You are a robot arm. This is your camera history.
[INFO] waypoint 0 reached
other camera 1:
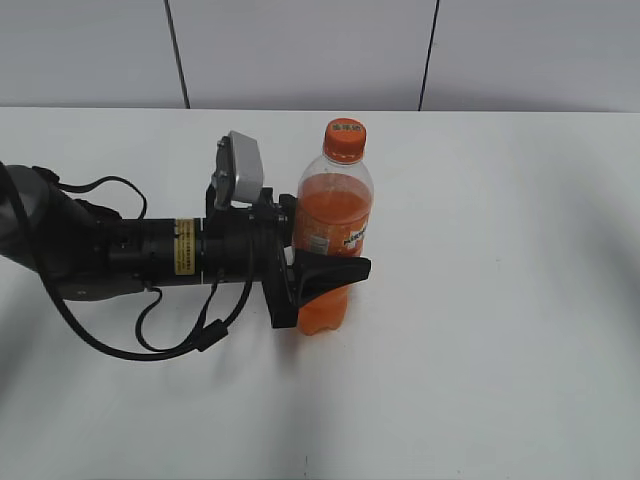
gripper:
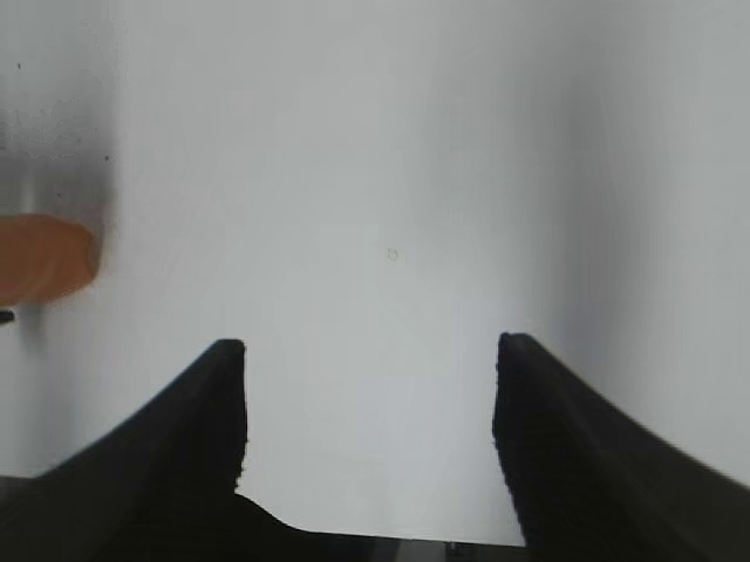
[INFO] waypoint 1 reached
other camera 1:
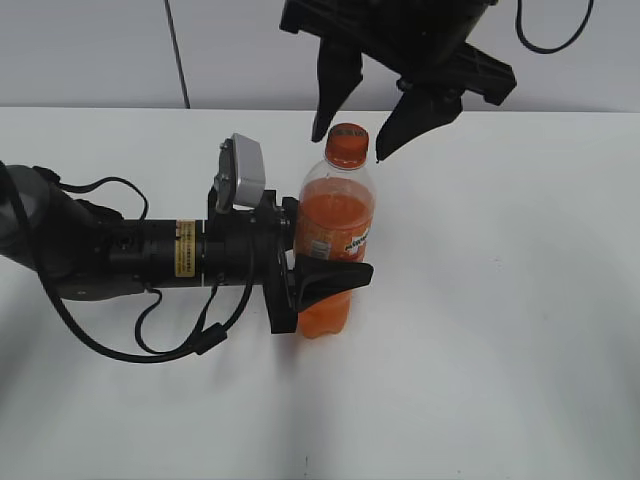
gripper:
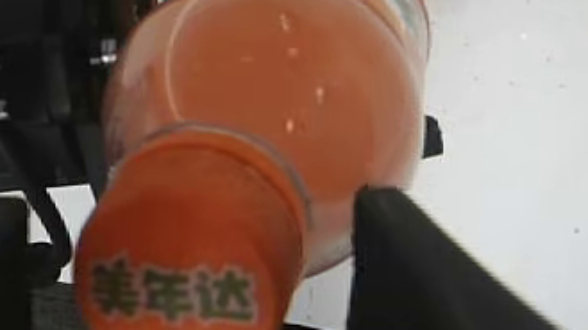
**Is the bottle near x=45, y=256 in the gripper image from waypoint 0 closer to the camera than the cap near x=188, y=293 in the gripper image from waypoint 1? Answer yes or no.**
No.

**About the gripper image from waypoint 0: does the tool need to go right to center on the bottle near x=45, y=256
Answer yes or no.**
No.

